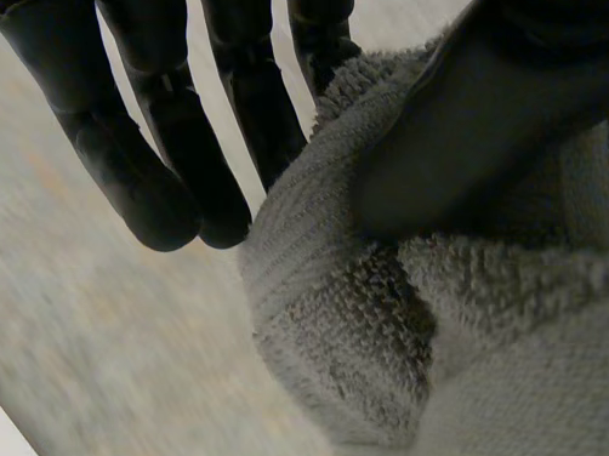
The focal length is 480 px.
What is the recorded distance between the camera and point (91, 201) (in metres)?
0.64

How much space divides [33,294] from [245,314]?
281mm

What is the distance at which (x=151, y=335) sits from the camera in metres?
0.63

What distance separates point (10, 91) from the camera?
648 millimetres

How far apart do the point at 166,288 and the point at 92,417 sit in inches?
7.64

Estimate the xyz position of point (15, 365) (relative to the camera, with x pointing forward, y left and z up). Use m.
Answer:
(0.608, 0.378, -0.180)

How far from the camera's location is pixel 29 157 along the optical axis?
25.22 inches

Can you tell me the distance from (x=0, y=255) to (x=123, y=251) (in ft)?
0.52

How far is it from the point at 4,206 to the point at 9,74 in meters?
0.18

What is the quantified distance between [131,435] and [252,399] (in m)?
0.17

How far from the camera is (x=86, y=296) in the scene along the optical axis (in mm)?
627

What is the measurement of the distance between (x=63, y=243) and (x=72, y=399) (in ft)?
0.68

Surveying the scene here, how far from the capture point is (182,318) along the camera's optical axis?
63.6 cm

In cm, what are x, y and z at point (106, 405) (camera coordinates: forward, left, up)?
(61.3, 26.1, -23.5)

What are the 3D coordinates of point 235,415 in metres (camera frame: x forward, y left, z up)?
(0.627, 0.092, -0.252)

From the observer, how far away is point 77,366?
2.018 feet

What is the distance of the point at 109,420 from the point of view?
2.004 ft

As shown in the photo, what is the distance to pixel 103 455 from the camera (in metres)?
0.60
